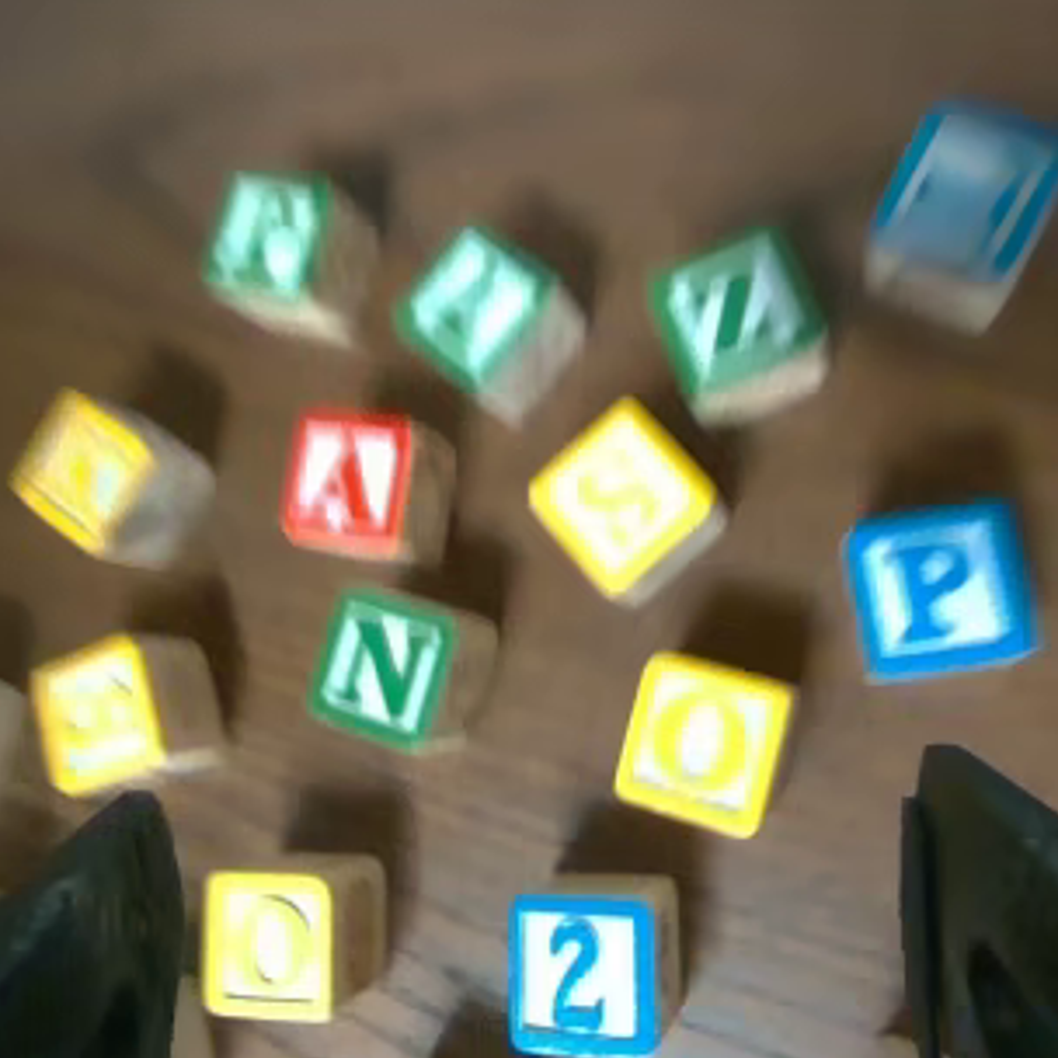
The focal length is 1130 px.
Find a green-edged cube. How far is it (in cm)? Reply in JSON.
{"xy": [736, 304], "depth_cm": 24.1}
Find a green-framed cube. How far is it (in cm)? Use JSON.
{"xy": [408, 652], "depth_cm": 24.8}
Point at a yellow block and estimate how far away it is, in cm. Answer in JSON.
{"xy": [697, 774], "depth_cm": 22.5}
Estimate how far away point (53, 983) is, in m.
0.073
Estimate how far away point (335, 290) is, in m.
0.287
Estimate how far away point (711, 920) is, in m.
0.247
